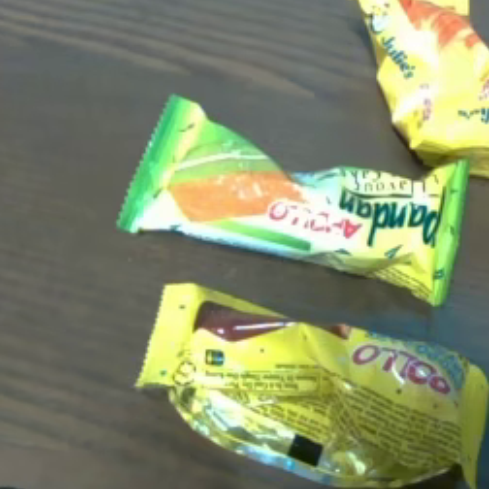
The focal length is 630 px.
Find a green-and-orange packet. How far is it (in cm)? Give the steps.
Position in the image: (363, 222)
Edge pixels: (143, 160), (458, 235)
Size in the image = sqrt((458 - 143)^2 + (235 - 160)^2) = 324 px
Actual size ≈ 11.9 cm
Depth = focal length * actual size / size in the image = 630 * 11.9 / 324 = 23.1 cm
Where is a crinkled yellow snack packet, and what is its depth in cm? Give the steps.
Position in the image: (342, 402)
Edge pixels: (146, 355), (479, 438)
Size in the image = sqrt((479 - 146)^2 + (438 - 355)^2) = 343 px
Actual size ≈ 10.3 cm
Depth = focal length * actual size / size in the image = 630 * 10.3 / 343 = 18.9 cm
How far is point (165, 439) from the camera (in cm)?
19.8
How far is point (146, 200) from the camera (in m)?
0.232
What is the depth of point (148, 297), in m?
0.224
